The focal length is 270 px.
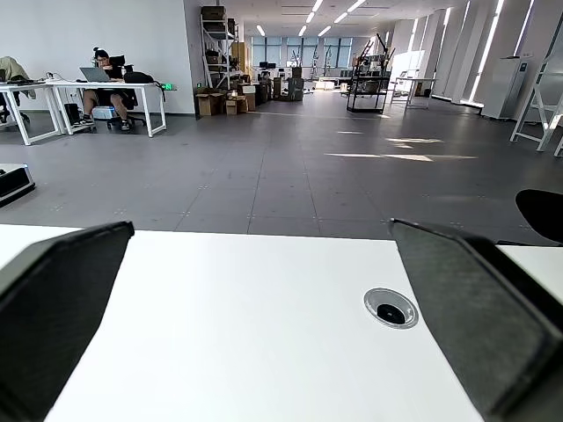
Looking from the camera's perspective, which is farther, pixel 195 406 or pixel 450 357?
pixel 195 406

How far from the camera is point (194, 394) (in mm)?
237

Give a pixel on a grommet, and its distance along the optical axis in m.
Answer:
[391,309], 0.333 m

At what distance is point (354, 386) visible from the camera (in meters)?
0.247

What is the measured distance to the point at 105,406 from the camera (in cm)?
22.5

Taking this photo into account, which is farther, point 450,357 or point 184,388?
point 184,388

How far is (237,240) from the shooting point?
455 mm

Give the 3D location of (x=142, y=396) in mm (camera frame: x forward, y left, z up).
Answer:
(234, 122, -152)

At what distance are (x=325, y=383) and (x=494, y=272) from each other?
23.9cm

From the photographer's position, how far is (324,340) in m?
0.290

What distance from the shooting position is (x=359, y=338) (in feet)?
0.963

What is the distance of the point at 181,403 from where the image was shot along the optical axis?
0.752 ft

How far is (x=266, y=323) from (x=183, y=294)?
4.66 inches

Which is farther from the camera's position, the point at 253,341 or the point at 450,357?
the point at 253,341

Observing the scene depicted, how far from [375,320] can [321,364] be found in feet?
0.302

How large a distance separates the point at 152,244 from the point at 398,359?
0.383 meters

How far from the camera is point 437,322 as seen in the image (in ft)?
0.242

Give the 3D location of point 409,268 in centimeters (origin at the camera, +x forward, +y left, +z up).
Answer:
(8.8, -4.2, -1.5)
